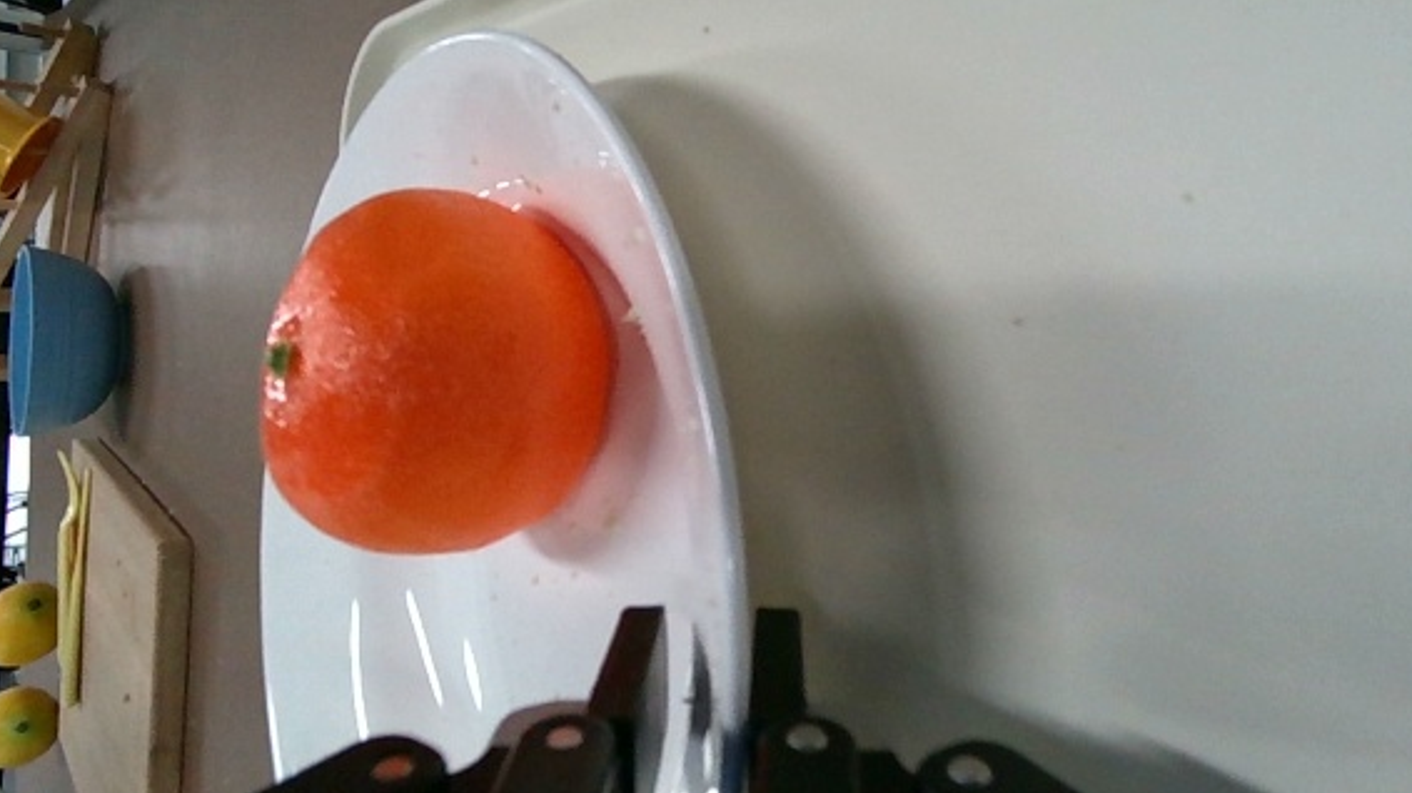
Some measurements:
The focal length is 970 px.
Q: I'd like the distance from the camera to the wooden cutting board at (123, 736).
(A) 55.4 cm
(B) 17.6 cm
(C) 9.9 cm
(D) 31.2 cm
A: A
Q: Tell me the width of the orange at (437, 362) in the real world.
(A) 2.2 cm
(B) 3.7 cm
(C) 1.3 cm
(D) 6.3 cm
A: D
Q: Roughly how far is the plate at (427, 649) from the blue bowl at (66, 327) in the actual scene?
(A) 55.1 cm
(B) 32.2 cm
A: A
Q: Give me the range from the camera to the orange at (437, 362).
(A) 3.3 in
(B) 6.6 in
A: B
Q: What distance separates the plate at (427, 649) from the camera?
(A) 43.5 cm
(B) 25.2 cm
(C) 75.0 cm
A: B
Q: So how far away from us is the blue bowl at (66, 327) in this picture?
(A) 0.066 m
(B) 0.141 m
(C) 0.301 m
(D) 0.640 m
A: D
